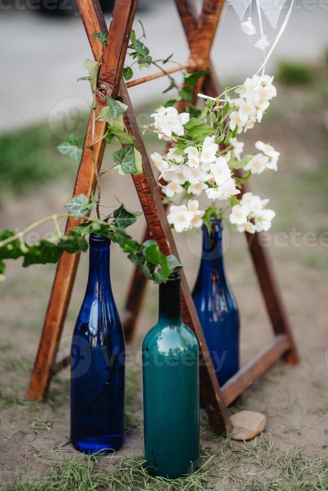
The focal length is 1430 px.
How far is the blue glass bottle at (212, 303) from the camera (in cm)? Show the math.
Edge pixels: (202, 227), (230, 378)
Actual size: about 22.7 cm
Size in pixels = sqrt((230 - 202)^2 + (378 - 227)^2) = 154 px
Distance = focal length * actual size / size in pixels = 1430 * 22.7 / 154 = 210.8 cm
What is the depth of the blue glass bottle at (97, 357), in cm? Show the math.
Edge pixels: (98, 235), (97, 453)
Actual size: about 30.2 cm
Size in pixels = sqrt((98 - 97)^2 + (453 - 235)^2) = 218 px
Distance = focal length * actual size / size in pixels = 1430 * 30.2 / 218 = 198.1 cm
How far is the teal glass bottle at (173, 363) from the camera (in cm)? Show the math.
Edge pixels: (172, 273), (171, 478)
Actual size: about 27.5 cm
Size in pixels = sqrt((172 - 171)^2 + (478 - 273)^2) = 205 px
Distance = focal length * actual size / size in pixels = 1430 * 27.5 / 205 = 191.8 cm
